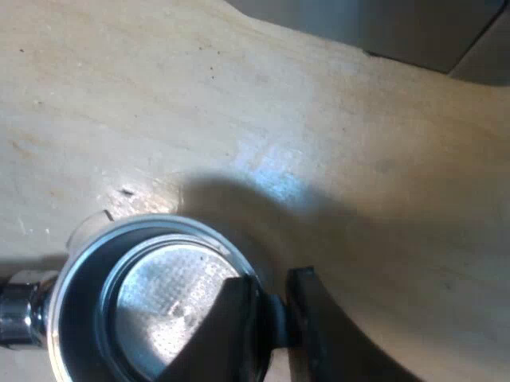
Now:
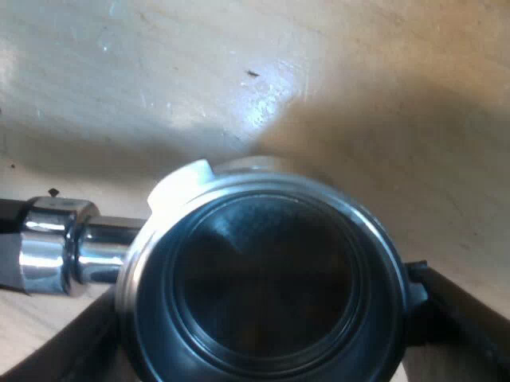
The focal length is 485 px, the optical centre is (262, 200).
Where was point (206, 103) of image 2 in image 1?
[85, 226]
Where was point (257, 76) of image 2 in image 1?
[132, 194]
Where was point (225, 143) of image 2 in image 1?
hidden
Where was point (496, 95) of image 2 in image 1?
[373, 200]
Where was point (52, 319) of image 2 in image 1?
out of view
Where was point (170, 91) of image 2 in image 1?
[48, 216]
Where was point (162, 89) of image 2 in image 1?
[40, 215]
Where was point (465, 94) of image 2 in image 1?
[342, 200]
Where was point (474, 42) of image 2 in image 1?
[342, 148]
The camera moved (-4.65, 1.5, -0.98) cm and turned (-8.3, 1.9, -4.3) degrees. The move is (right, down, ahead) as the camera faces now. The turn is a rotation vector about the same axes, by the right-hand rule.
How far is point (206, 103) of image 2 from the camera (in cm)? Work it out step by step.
Same point in image 1: (85, 226)
Lens distortion: small
With the camera's turn undone = (85, 226) rotated by (8.3, -1.9, 4.3) degrees = (67, 141)
Parallax in x = 67 - 206 = -139 px
Pixels from centre = 67 - 262 = -195 px
Depth = (focal length · move right - pixels from centre · move ahead) / parallax = (485 · (-4.65) - (-195) · (-0.98)) / (-139) = (-2255.25 - 191.1) / (-139) = -2446.35 / (-139) = 17.6 cm
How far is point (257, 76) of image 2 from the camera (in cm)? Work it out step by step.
Same point in image 1: (132, 194)
Lens distortion: small
With the camera's turn undone = (132, 194) rotated by (8.3, -1.9, 4.3) degrees = (116, 112)
Parallax in x = 116 - 257 = -141 px
Pixels from centre = 116 - 262 = -146 px
Depth = (focal length · move right - pixels from centre · move ahead) / parallax = (485 · (-4.65) - (-146) · (-0.98)) / (-141) = (-2255.25 - 143.08) / (-141) = -2398.33 / (-141) = 17.0 cm
